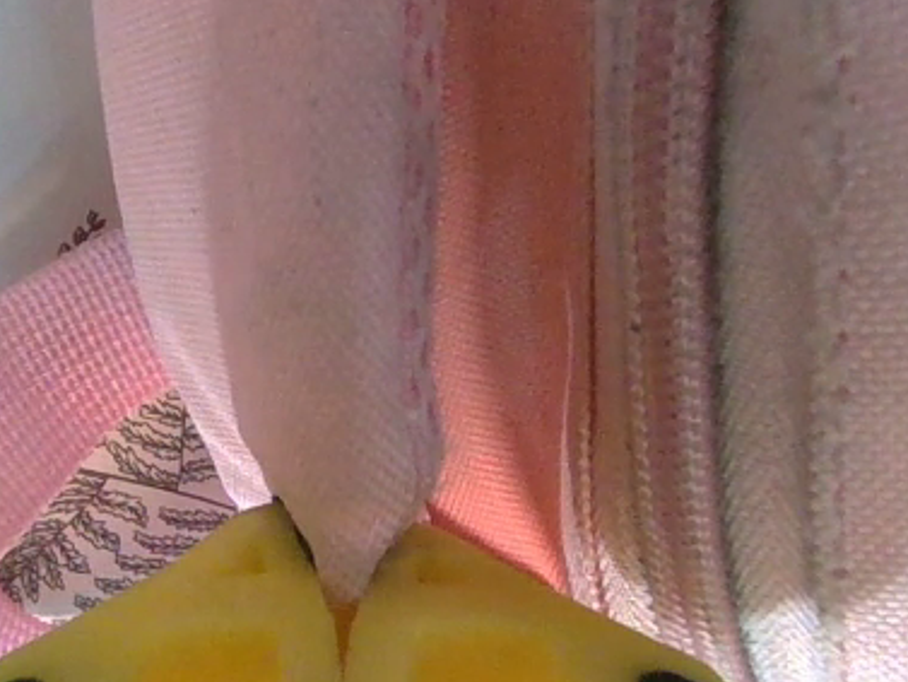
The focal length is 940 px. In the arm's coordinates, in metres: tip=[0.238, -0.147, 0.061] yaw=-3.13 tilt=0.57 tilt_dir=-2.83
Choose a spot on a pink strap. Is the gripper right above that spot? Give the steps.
Pink strap: pixel (3, 420)
Going straight down, the gripper lands at: (161, 387)
Error right in the image: about -0.024 m
Error up in the image: about 0.005 m (measured parallel to the ground, though from here the point appears below the landing spot)
Image right, in the arm's axes = (cos(yaw), sin(yaw)) = (cos(-3.13), sin(-3.13)) = (-1.000, -0.012)
Image up, in the arm's axes = (-sin(yaw), cos(yaw)) = (0.012, -1.000)
Move = error right * image right + error up * image up = -0.024 * (-1.000, -0.012) + 0.005 * (0.012, -1.000) = (0.024, -0.005) m
Goal = tip + move = (0.238, -0.147) + (0.024, -0.005) = (0.262, -0.152) m
Distance to move = sqrt(0.024^2 + (-0.005)^2) = 0.025 m
Lined up (within 0.02 m)? 0.025 >= 0.02, so no
